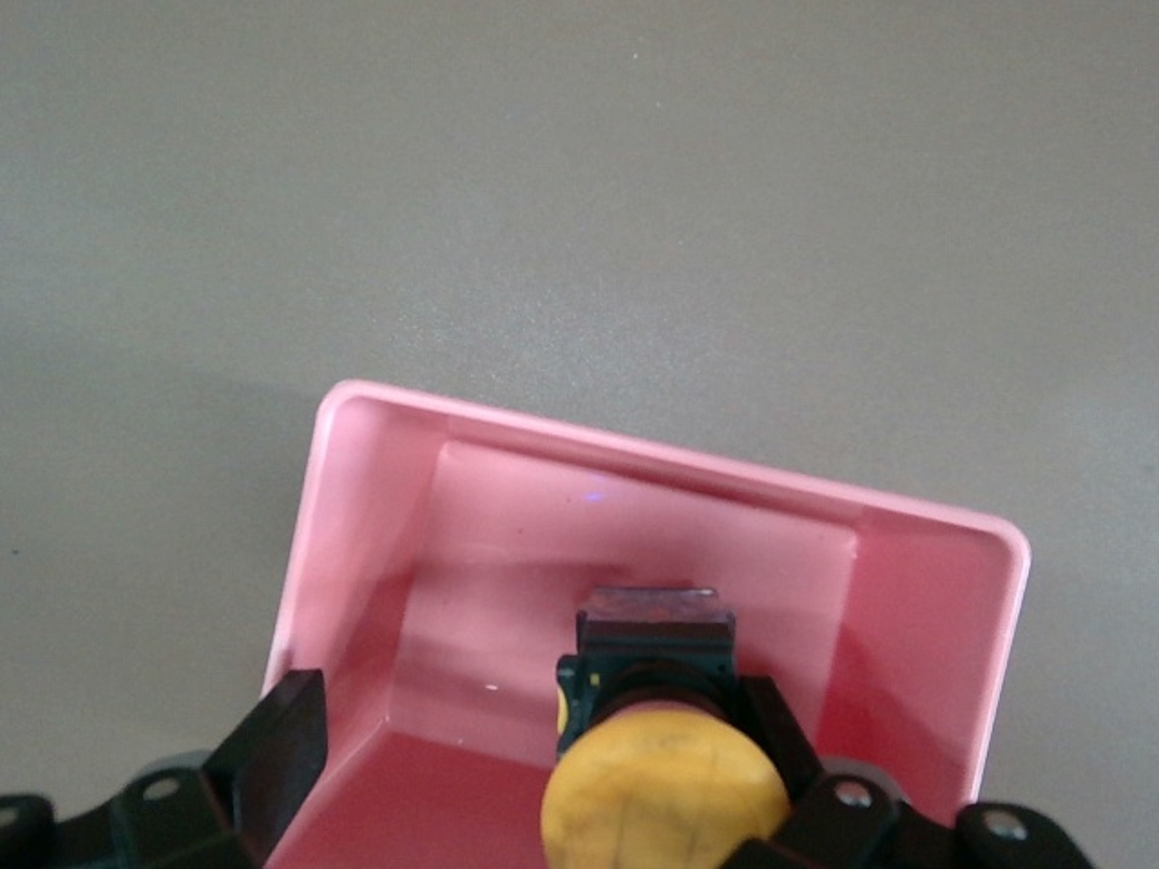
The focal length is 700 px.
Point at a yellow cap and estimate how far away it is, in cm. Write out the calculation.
Location: (661, 788)
Opposite edges: (547, 788), (785, 788)
Apparent size = 785 − 547 = 238 px
Actual size ≈ 3.9 cm
Depth = focal length × actual size ÷ apparent size = 700 × 3.9 ÷ 238 = 11.5 cm
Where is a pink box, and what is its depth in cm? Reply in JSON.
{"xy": [460, 525], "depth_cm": 20.9}
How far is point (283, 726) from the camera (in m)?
0.128
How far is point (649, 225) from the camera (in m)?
0.209
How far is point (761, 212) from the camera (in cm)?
20.7
